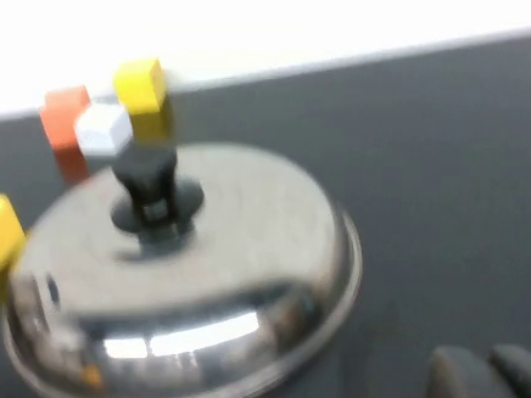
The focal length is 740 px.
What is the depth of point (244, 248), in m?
0.39
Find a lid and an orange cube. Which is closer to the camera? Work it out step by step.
Lid: pixel (175, 284), depth ~ 37.3 cm
Orange cube: pixel (63, 106), depth ~ 61.6 cm
Comparison: 37.3 < 61.6
Closer: lid
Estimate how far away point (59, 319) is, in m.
0.38
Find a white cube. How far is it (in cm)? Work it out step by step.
Pixel: (102, 128)
Opposite edges: (76, 130), (132, 127)
Span in pixels = sqrt((132 - 76)**2 + (130 - 127)**2) = 56 px
Real span ~ 4.6 cm
Depth = focal length * real span / span in pixels = 740 * 4.6 / 56 = 60.8 cm
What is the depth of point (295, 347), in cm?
35.9
